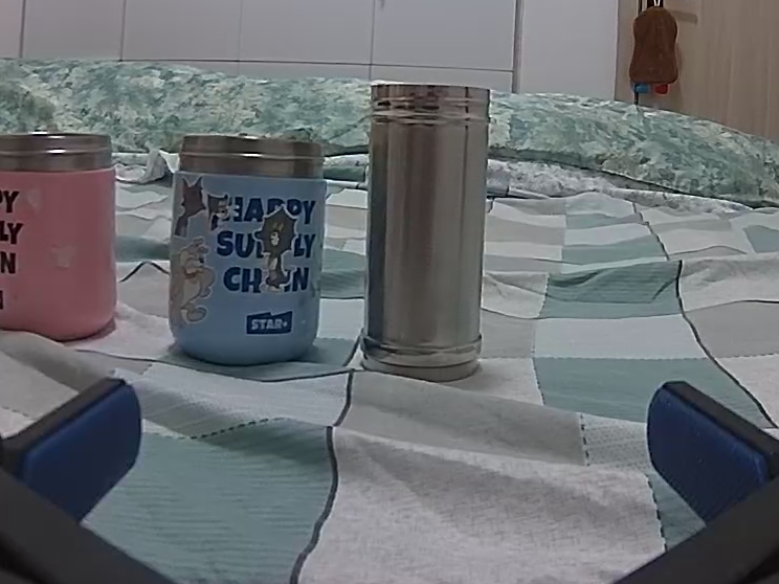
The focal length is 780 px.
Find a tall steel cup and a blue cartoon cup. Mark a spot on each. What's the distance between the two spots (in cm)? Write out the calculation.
Tall steel cup: at (426, 191), depth ~ 38.1 cm
Blue cartoon cup: at (246, 248), depth ~ 37.4 cm
Difference in the image plane ~ 9.2 cm
Depth difference = 38.1 - 37.4 = 0.7 cm
Total distance = sqrt(difference in the image plane**2 + depth difference**2) = sqrt(9.2**2 + 0.7**2) = 9.2 cm
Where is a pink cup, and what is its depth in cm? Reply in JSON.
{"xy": [48, 186], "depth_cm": 38.7}
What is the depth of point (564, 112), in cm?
116.5
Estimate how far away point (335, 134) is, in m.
1.166
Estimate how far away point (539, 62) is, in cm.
227.0
